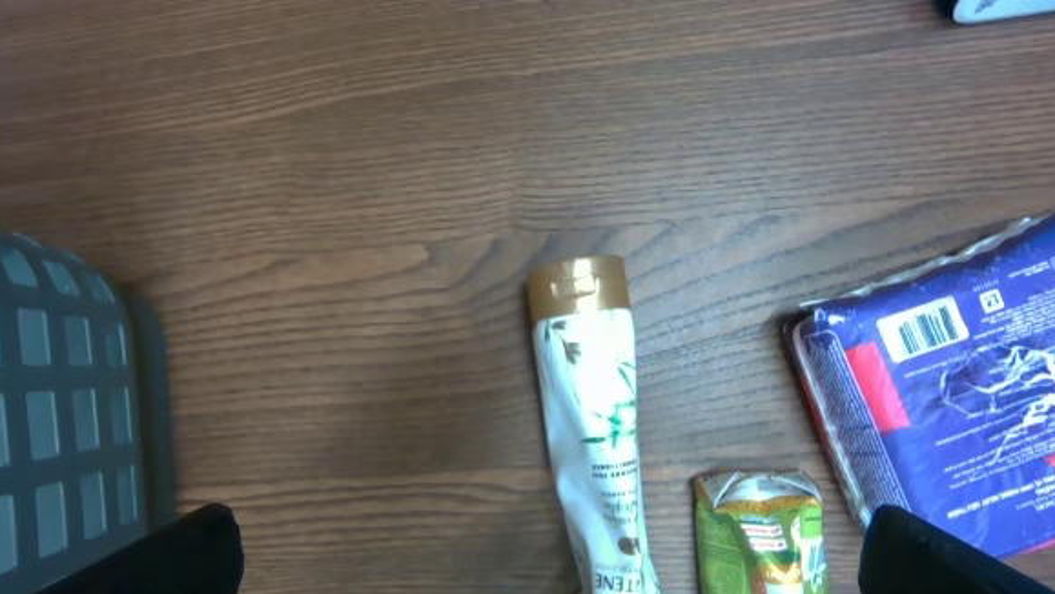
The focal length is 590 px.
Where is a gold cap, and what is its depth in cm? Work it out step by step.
Location: (576, 285)
Edges: (529, 294), (626, 279)
Span in pixels = √((626 − 529)² + (294 − 279)²) = 98 px
Physical span ≈ 4.6 cm
Depth = focal length × physical span / span in pixels = 590 × 4.6 / 98 = 27.7 cm
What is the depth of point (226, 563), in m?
0.09
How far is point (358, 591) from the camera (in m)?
0.31
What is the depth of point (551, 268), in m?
0.27
